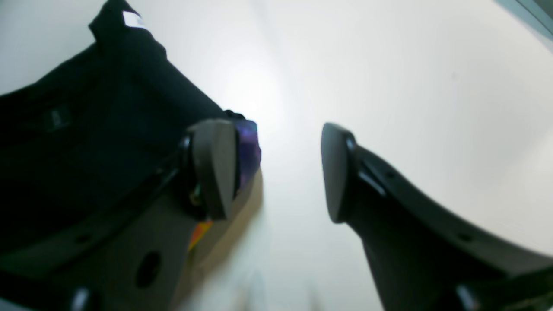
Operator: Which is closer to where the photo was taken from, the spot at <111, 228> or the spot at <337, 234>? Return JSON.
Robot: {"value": "spot at <111, 228>"}
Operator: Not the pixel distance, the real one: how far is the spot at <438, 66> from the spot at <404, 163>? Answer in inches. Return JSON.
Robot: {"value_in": 5.8}
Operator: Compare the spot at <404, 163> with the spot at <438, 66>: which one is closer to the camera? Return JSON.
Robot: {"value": "spot at <404, 163>"}
